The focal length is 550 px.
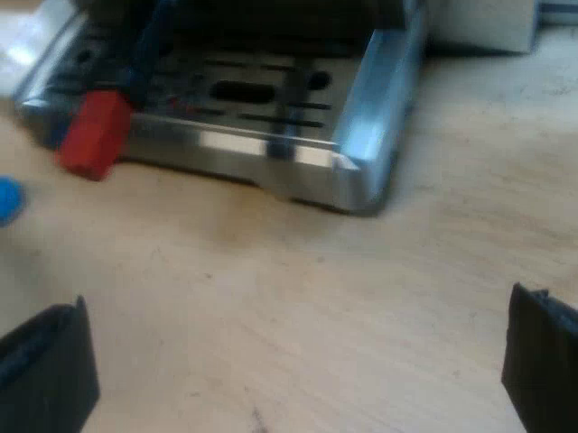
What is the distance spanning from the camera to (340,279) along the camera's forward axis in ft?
1.235

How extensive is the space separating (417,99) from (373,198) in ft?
0.353

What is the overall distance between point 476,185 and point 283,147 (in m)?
0.136

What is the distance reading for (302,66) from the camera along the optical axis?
407 mm

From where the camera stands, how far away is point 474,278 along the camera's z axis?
13.82 inches

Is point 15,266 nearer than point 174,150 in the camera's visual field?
No

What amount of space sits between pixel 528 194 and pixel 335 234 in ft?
0.433

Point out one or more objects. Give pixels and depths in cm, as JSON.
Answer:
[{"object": "wooden table", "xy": [271, 298], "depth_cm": 38.4}, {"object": "pale box", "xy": [479, 23], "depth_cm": 41.9}]

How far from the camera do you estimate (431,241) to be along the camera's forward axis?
0.372 metres

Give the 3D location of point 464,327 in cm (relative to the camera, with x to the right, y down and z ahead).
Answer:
(10.2, 6.2, 33.7)

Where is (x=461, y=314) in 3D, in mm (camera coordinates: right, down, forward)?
(102, 54, 342)

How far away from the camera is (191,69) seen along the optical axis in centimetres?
44.2

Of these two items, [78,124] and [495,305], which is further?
[495,305]

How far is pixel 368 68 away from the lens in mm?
387

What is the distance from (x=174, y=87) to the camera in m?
0.436

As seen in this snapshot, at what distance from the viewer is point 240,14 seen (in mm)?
442

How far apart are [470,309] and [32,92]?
40.5 centimetres

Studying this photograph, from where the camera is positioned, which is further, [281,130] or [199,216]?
[199,216]
